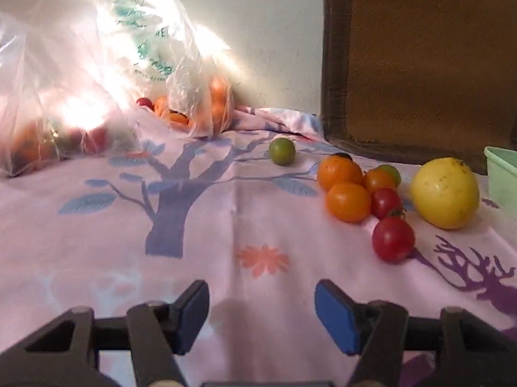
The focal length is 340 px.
between the large yellow fruit at 444,189 and the orange tomato at 347,200, the smaller one irl is the orange tomato.
With respect to the brown woven cushion at 428,48, the green fruit at 281,148 is positioned to the left in the frame.
Horizontal move in the image needed to bring the green fruit at 281,148 to the large yellow fruit at 444,189: right.
With respect to the orange tomato at 347,200, the large yellow fruit at 444,189 is positioned to the right in the frame.
the depth move for the orange tomato at 347,200 to reach the brown woven cushion at 428,48, relative to the camera, is farther
Pushing the brown woven cushion at 428,48 to the large yellow fruit at 444,189 moves it, in depth from the camera, closer
Sliding the brown woven cushion at 428,48 over to the large yellow fruit at 444,189 would move it in the image in this vertical direction: down.
